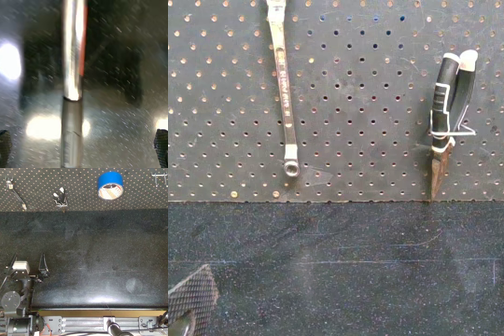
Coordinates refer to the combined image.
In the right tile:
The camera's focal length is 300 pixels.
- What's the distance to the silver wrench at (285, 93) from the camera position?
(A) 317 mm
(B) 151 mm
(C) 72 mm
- A
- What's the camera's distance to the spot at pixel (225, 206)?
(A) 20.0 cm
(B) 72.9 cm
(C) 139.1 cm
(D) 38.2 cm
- D
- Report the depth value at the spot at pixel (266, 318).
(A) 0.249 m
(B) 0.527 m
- A
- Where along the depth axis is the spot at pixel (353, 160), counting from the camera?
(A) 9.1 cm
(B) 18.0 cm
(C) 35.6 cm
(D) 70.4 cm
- C
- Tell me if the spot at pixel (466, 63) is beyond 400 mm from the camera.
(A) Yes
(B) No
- B
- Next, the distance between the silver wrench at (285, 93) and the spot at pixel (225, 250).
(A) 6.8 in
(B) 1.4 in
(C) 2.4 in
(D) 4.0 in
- A
